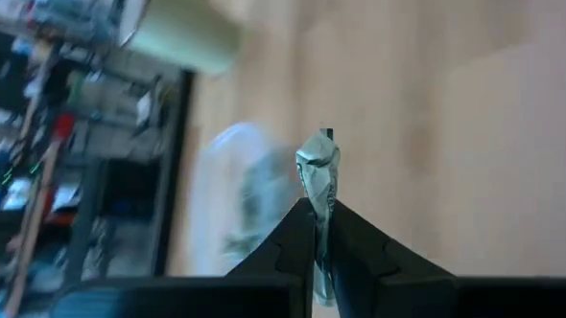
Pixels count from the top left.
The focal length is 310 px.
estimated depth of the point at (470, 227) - 15 centimeters.
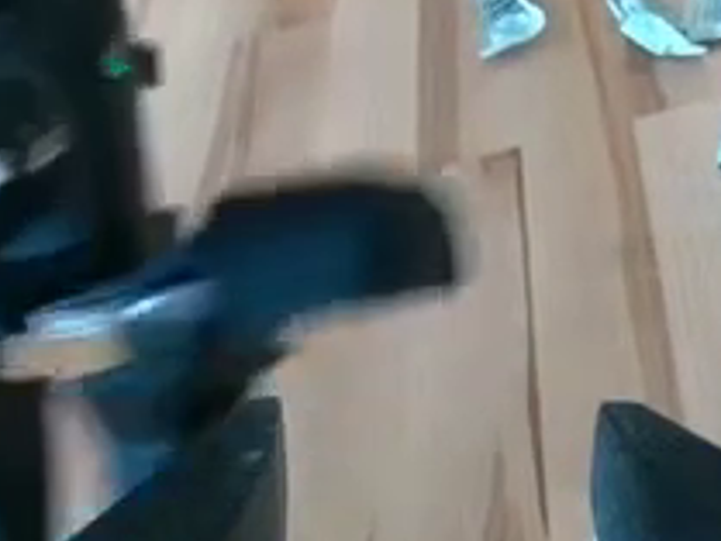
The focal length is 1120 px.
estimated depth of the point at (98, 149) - 23 centimeters.
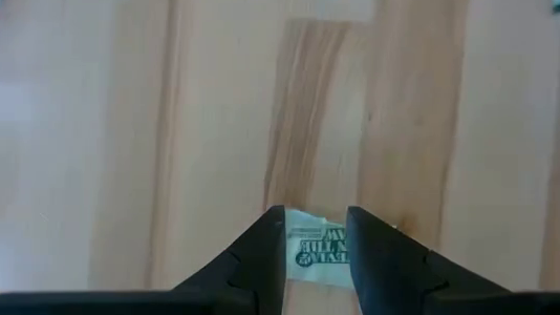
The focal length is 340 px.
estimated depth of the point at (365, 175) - 16 centimeters.
